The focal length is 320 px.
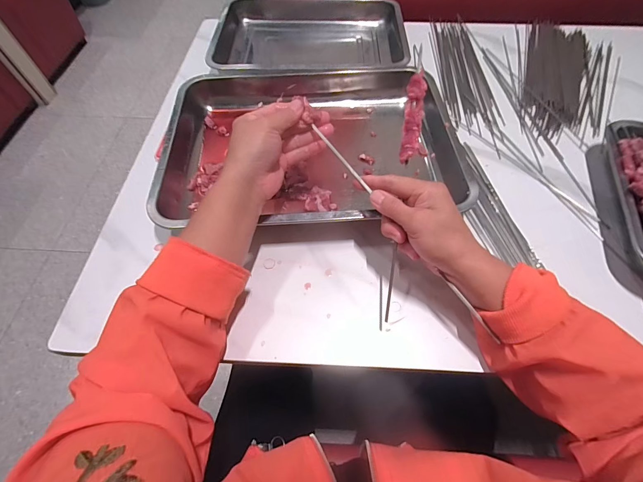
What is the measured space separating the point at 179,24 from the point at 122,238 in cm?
224.6

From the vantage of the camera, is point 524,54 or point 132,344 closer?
point 132,344

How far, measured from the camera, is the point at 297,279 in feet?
1.219

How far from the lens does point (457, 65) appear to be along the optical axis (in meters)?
0.602

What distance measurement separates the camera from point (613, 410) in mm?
250

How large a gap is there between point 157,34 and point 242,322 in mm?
2340

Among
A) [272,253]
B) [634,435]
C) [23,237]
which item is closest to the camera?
[634,435]

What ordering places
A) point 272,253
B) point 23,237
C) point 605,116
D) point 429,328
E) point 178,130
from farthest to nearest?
point 23,237 > point 605,116 > point 178,130 > point 272,253 > point 429,328

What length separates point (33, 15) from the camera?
1578 millimetres

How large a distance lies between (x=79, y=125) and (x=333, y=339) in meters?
1.840

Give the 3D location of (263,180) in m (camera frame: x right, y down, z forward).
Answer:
(-0.058, -0.060, 0.318)

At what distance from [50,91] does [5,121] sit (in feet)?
0.987

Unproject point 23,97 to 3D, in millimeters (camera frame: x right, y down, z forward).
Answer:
(-1442, -696, 1543)

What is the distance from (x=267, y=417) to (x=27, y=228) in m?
1.353

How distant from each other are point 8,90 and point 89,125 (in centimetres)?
34.8

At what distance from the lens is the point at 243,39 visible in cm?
64.8

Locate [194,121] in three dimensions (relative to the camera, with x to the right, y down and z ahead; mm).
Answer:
(-189, -177, 473)

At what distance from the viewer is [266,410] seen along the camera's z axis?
0.534 meters

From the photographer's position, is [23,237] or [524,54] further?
[23,237]

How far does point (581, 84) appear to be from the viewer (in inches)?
22.49

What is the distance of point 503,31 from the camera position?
667 millimetres

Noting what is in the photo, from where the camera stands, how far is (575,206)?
43.0 cm

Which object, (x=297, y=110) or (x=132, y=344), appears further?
(x=297, y=110)
